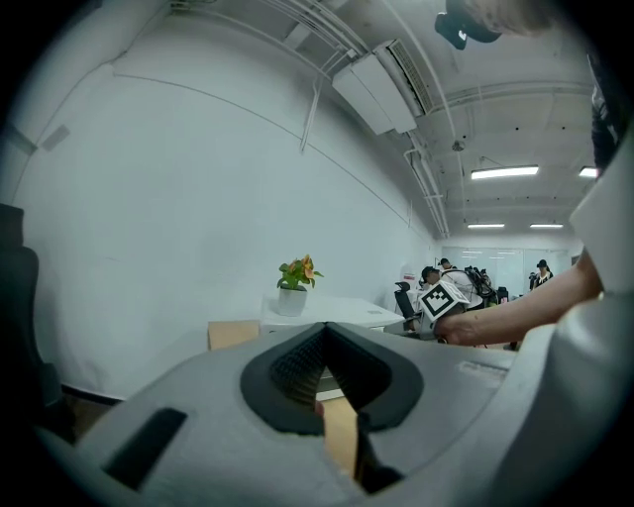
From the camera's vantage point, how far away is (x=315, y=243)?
1199 millimetres

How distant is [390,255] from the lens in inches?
83.02

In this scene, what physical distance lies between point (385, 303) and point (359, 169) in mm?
1900

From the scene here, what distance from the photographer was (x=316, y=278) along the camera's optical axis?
1.211 metres

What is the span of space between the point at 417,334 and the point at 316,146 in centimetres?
145.9

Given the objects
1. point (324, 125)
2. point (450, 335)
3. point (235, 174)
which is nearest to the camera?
point (450, 335)

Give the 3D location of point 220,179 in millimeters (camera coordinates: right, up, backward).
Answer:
(-579, 420, -727)

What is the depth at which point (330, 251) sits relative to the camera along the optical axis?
1.307 meters

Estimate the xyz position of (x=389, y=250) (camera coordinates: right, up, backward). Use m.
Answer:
(1.033, 0.024, -2.090)

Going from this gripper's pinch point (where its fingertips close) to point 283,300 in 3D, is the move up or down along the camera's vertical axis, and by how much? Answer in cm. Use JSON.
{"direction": "down", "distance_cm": 6.1}

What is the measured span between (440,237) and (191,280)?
6269mm

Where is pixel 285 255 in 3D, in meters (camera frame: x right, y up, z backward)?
(-0.239, -0.031, -1.028)

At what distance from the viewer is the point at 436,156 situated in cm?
231.6

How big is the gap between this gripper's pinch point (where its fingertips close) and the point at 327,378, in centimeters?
38.3

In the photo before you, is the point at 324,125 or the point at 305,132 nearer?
the point at 305,132

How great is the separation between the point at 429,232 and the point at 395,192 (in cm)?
268.4

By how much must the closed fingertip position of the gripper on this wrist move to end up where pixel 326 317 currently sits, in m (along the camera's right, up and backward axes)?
(0.009, -0.115, -0.253)

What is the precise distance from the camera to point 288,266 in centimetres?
36.5

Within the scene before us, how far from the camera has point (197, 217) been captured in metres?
0.665

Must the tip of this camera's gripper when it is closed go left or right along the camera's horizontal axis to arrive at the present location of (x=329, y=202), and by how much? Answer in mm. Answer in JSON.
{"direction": "right", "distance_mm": 76}

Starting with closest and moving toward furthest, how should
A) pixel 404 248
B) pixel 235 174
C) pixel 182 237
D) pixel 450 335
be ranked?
pixel 450 335, pixel 182 237, pixel 235 174, pixel 404 248

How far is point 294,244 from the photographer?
1071 millimetres

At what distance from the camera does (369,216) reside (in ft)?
5.597

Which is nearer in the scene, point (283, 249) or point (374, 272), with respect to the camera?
point (283, 249)

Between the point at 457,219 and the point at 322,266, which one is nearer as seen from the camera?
the point at 322,266

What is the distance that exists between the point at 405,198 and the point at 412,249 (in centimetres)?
103.9

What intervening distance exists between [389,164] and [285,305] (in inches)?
104.85
